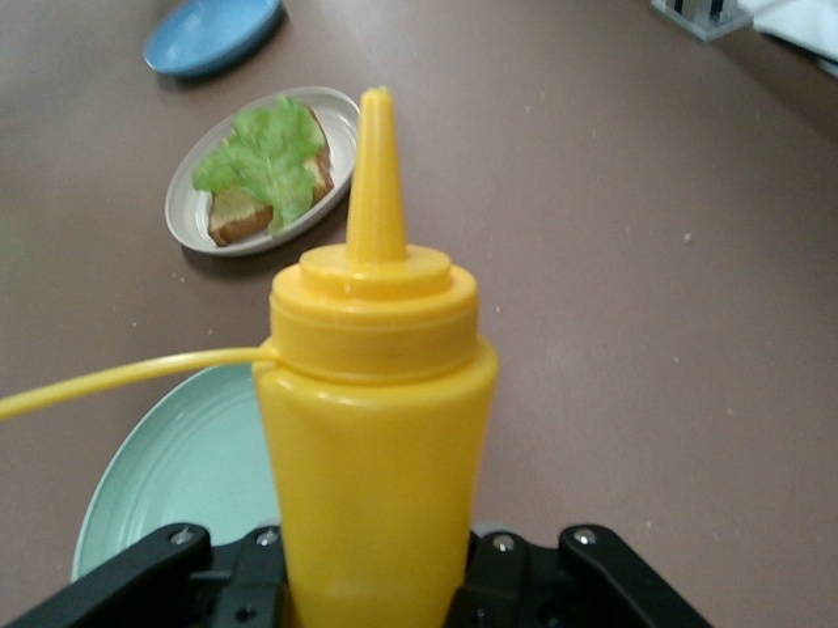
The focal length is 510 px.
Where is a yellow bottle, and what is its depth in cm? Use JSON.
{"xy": [373, 398], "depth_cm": 7.4}
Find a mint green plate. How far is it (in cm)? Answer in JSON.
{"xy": [193, 465], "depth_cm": 32.6}
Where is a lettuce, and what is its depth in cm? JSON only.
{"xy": [263, 156], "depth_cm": 42.7}
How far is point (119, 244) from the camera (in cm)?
49.7
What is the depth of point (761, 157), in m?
0.33
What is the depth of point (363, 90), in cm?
50.8
